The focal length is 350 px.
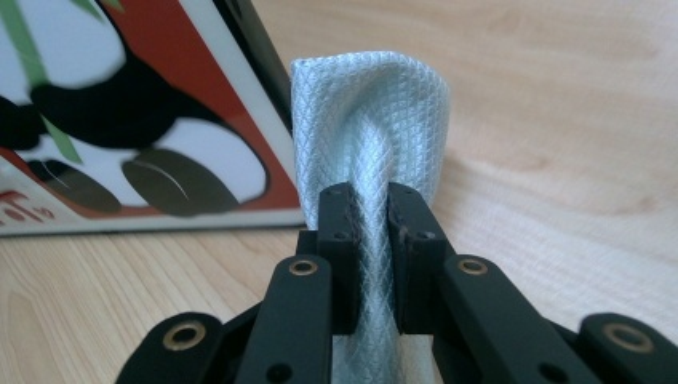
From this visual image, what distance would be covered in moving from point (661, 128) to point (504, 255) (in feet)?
0.225

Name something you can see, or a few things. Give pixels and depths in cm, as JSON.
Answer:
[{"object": "cloth", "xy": [368, 130], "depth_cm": 9.7}]

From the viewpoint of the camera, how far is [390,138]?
0.099m

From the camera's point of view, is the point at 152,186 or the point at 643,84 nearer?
the point at 643,84

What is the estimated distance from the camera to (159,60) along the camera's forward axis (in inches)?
3.99

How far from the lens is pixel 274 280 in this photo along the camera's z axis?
67mm

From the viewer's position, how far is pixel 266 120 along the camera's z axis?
0.314ft

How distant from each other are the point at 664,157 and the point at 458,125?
6.9 centimetres

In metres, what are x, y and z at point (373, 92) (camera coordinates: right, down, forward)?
(0.010, -0.027, 0.092)

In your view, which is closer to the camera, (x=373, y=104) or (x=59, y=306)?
(x=373, y=104)

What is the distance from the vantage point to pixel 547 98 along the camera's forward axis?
0.139 metres

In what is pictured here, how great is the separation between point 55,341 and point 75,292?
1.11 inches

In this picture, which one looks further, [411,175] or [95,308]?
[95,308]

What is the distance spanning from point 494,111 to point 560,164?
0.034 meters

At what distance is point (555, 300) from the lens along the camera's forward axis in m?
0.116

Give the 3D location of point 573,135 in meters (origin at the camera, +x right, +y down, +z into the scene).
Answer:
(0.090, -0.022, 0.130)

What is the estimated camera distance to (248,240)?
6.80 inches

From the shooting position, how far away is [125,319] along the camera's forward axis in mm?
185
